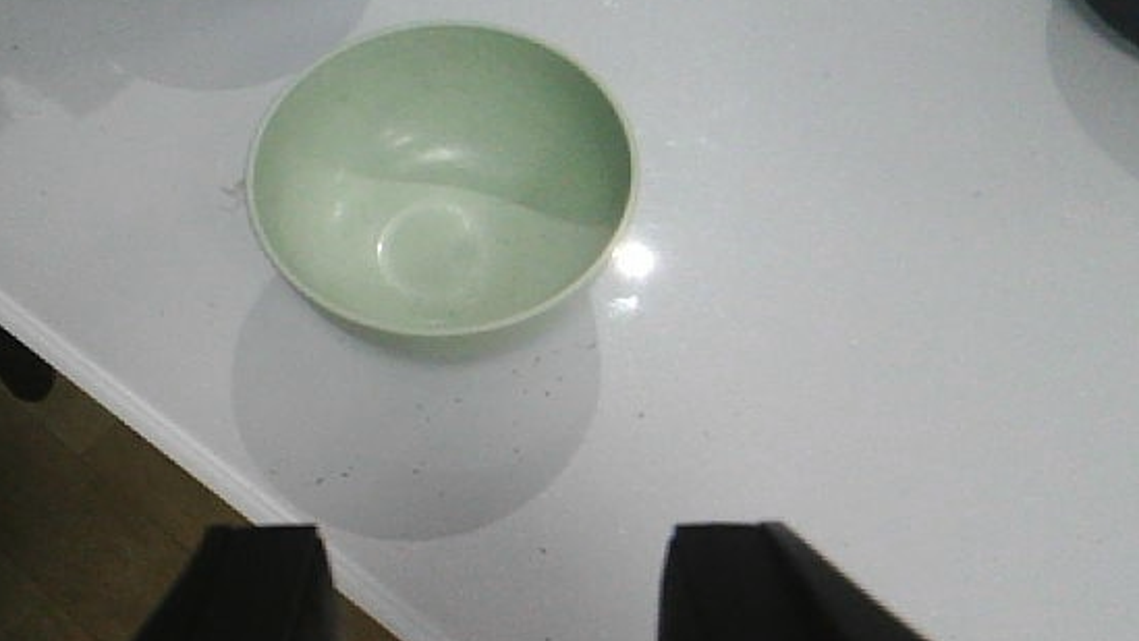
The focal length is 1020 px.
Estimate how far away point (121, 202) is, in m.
0.417
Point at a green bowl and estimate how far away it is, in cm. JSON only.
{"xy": [445, 173], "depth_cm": 40.2}
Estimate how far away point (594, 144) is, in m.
0.366
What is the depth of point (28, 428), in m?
1.181
